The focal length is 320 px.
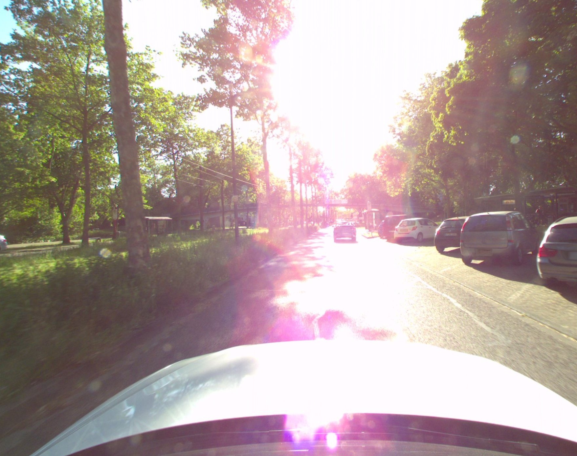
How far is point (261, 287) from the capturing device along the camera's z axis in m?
7.73

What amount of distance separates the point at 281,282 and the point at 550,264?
5769 millimetres

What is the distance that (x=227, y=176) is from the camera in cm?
4492

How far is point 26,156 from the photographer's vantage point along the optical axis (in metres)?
30.8

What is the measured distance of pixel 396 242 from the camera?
19.9 metres

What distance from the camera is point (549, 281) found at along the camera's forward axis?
566cm

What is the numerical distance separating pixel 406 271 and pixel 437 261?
233 cm

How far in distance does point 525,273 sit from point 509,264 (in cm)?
121

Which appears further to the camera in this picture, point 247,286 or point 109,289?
point 247,286

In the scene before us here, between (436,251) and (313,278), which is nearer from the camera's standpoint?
(313,278)

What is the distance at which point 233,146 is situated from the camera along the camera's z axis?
38.9 feet

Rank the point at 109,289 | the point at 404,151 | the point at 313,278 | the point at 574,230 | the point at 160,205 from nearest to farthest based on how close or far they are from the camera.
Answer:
1. the point at 109,289
2. the point at 574,230
3. the point at 313,278
4. the point at 404,151
5. the point at 160,205

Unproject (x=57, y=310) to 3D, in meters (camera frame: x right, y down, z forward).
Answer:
(-3.11, 1.10, 4.82)

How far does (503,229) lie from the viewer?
866 centimetres

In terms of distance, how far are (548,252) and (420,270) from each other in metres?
4.07

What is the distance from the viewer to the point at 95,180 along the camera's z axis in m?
37.9

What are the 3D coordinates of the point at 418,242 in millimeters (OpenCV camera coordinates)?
(8045, 882, 18689)

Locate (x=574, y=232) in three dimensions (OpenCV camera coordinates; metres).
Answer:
(6.39, 0.10, 6.39)

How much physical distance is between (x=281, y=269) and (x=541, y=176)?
28427 mm

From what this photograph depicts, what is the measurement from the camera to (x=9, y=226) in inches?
1420

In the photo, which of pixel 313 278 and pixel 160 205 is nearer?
pixel 313 278

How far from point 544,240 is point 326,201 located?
7212 centimetres

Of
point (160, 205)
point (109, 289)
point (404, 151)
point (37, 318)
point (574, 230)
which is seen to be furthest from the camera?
point (160, 205)
